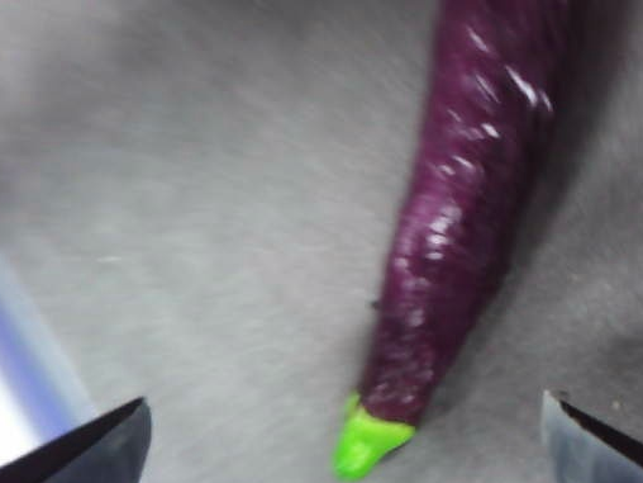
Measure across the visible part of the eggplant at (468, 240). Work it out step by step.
Actual size ~ 3.3 cm
Opposite edges: (396, 224), (508, 250)
Size in pixels = sqrt((508 - 396)**2 + (250 - 224)**2) = 115 px
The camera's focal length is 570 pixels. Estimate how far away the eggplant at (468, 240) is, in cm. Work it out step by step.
Depth = focal length * actual size / size in pixels = 570 * 3.3 / 115 = 16.4 cm
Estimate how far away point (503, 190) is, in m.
0.152
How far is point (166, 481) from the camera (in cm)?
21.4
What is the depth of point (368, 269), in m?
0.192
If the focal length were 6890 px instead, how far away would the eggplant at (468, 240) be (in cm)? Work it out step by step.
Depth = focal length * actual size / size in pixels = 6890 * 3.3 / 115 = 197.7 cm
